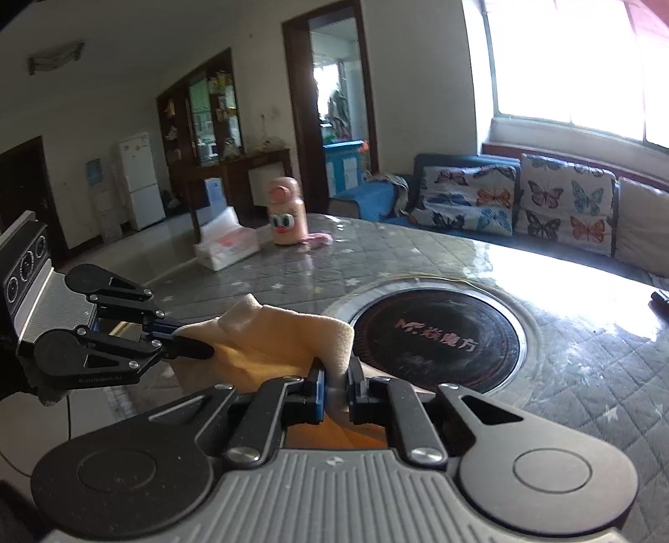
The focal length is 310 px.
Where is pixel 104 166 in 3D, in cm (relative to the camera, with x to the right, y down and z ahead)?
(-352.3, -189.1, 352.2)

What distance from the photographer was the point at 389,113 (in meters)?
2.03

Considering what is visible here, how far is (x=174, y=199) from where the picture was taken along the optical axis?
4290mm

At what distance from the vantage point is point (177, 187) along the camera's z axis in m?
4.29

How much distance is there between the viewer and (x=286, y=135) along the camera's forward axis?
269.7cm

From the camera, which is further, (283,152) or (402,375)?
(283,152)

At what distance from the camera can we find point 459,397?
0.08 m

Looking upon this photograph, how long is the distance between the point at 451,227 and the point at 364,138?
3.08m

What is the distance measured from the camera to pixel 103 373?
6.51 inches

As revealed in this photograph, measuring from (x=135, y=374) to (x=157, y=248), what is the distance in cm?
361.3

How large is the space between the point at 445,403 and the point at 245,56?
11.834ft

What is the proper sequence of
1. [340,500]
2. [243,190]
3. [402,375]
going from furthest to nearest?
[243,190], [402,375], [340,500]

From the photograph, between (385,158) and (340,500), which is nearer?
(340,500)

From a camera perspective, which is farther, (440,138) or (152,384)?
(440,138)

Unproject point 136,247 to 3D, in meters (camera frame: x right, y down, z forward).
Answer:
(-2.558, -0.546, 3.410)

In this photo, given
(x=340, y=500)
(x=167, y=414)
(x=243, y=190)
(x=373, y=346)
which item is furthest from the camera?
(x=243, y=190)

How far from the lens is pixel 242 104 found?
2847 mm

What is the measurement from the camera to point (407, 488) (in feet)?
0.15

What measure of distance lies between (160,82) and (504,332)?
220.16 inches

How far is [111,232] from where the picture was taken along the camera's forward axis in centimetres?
385.9

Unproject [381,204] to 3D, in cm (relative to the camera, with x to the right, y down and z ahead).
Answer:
(27.0, -49.3, 174.1)

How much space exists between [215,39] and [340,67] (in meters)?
1.85

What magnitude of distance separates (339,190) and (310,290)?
3.30m
